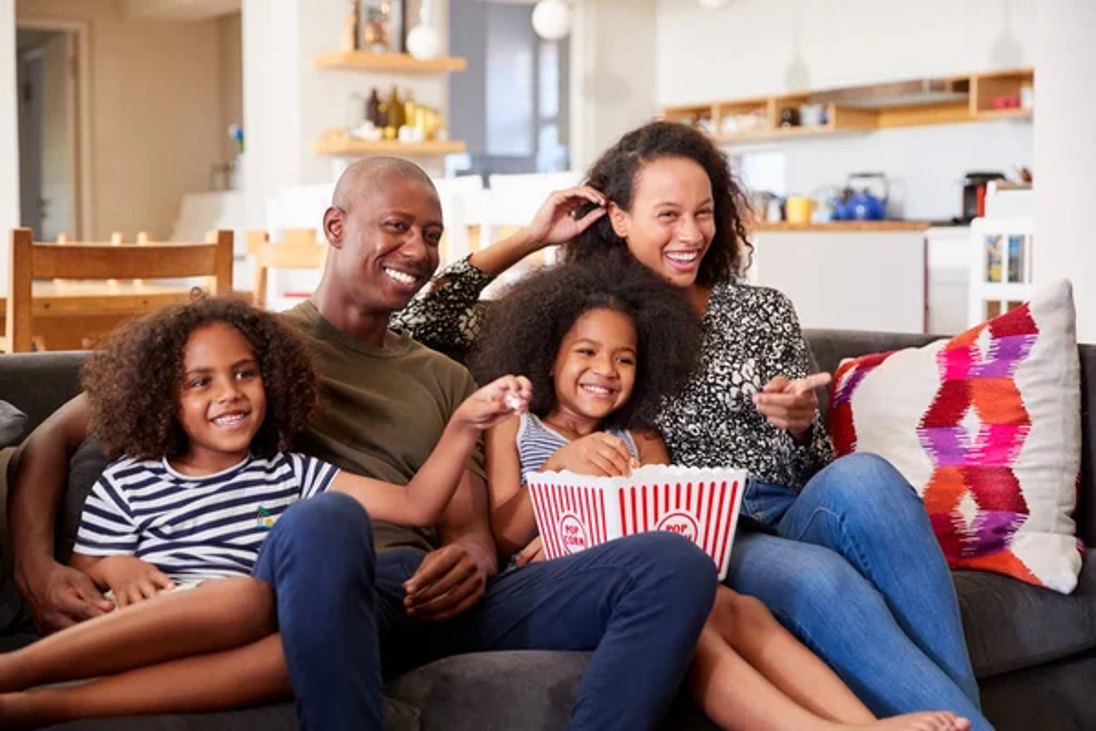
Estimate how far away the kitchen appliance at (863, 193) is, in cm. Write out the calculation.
Endpoints: (832, 199), (888, 199)
True span ≈ 31.6 cm
Span in pixels = 888 - 832 = 56 px
Focal length ≈ 1440 px
Depth = focal length · true span / span in pixels = 1440 · 31.6 / 56 = 812.6 cm
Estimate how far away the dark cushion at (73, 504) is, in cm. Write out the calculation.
Endpoints: (100, 443), (55, 556)
True span ≈ 17.0 cm
Span in pixels = √((100 - 55)² + (556 - 443)²) = 122 px
Depth = focal length · true span / span in pixels = 1440 · 17.0 / 122 = 200.7 cm
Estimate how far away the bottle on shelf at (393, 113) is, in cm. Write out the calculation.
Endpoints: (394, 86), (394, 138)
True span ≈ 27.5 cm
Span in pixels = 138 - 86 = 52 px
Depth = focal length · true span / span in pixels = 1440 · 27.5 / 52 = 761.5 cm
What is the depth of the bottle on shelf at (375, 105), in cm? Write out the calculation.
Endpoints: (374, 87), (374, 127)
True span ≈ 21.0 cm
Span in pixels = 127 - 87 = 40 px
Depth = focal length · true span / span in pixels = 1440 · 21.0 / 40 = 756.0 cm
